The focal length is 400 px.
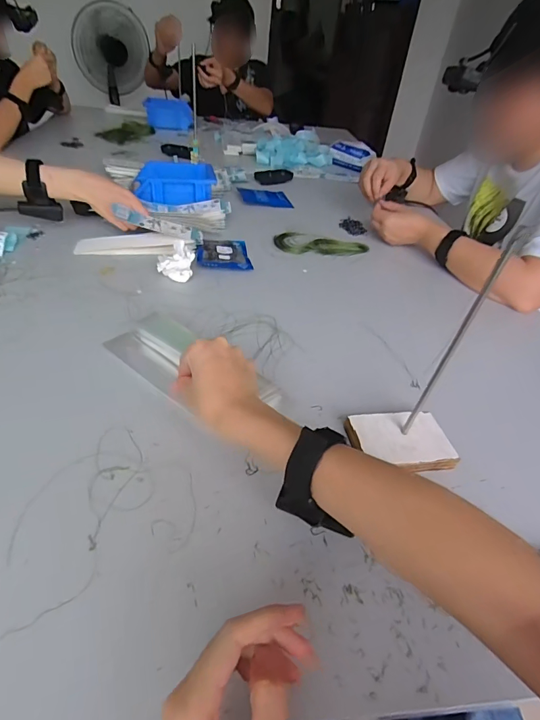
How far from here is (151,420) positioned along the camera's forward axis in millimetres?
431

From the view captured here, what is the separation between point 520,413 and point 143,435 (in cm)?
61.8

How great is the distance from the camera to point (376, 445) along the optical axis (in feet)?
1.394

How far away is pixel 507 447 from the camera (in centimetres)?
70.6

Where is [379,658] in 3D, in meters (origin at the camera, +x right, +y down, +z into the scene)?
(0.080, 0.218, 0.293)

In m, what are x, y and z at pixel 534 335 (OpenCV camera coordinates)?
(0.421, -0.039, 0.638)

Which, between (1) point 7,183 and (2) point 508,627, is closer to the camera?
(2) point 508,627

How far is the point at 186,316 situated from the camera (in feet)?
1.918

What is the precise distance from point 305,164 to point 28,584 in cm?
128.7

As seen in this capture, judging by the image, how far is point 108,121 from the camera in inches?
60.88

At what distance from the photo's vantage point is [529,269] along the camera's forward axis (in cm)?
67.4

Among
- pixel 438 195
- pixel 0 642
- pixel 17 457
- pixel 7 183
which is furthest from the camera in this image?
pixel 438 195

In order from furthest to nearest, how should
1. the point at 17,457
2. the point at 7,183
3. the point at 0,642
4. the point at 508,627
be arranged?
the point at 7,183
the point at 17,457
the point at 0,642
the point at 508,627

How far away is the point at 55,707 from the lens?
0.254 metres

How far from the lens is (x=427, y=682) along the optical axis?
28.3cm

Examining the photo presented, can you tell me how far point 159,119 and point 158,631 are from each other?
1.580m

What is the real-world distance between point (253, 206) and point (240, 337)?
1.644ft

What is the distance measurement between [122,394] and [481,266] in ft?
2.118

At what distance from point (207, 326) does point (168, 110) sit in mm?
1252

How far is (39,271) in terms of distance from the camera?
0.646 meters

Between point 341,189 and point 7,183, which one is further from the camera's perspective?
point 341,189

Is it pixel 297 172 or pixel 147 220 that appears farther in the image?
pixel 297 172

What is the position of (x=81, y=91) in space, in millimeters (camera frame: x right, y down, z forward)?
(-1036, -1473, 2201)
